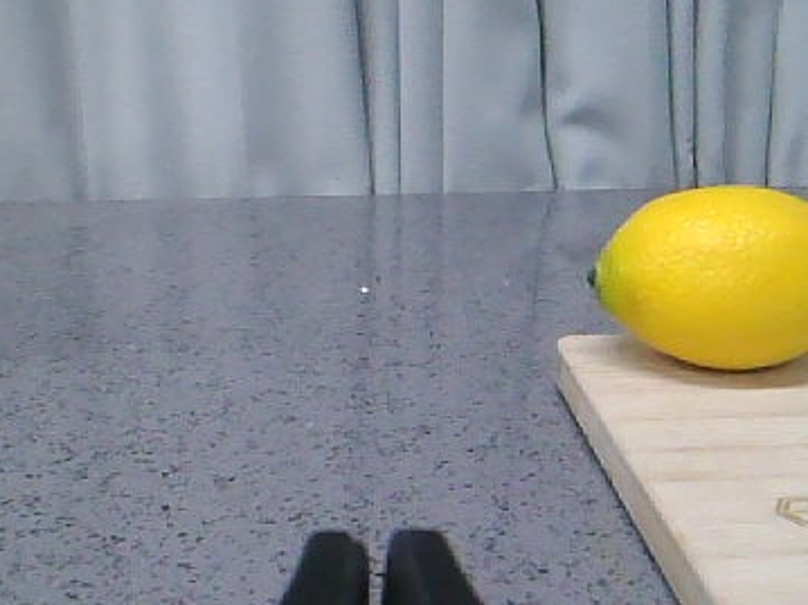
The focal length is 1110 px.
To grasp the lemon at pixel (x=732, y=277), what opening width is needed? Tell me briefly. About 7.2 cm.
